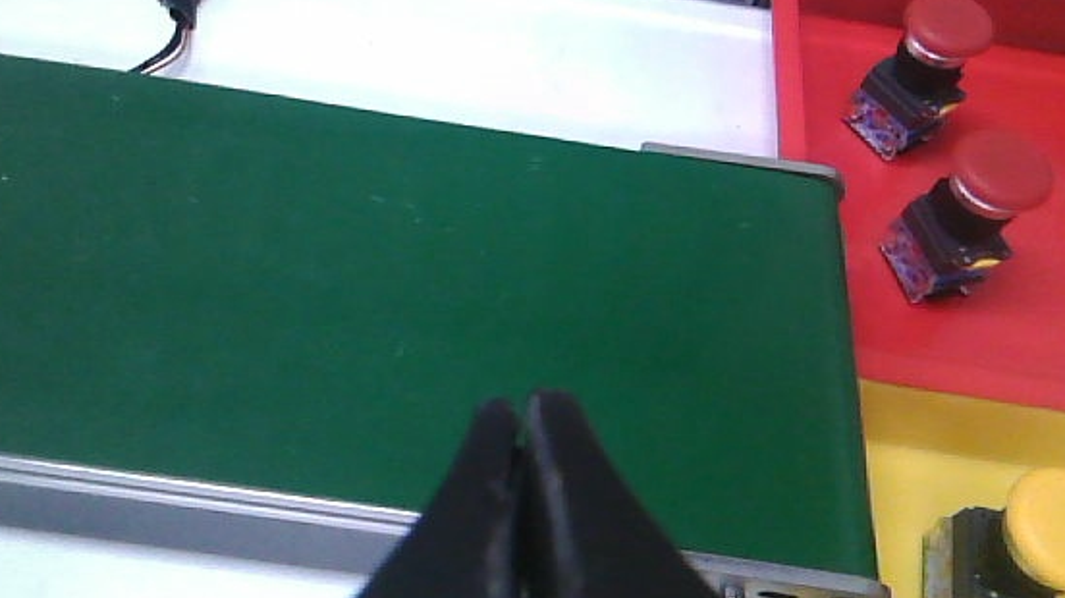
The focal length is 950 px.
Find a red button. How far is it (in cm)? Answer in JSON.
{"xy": [944, 22], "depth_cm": 41.2}
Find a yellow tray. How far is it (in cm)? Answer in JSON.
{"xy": [948, 454], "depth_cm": 37.3}
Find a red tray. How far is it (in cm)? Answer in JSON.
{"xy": [1048, 334], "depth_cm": 41.3}
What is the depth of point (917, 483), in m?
0.366
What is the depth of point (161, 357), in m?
0.294
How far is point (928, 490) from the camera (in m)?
0.365
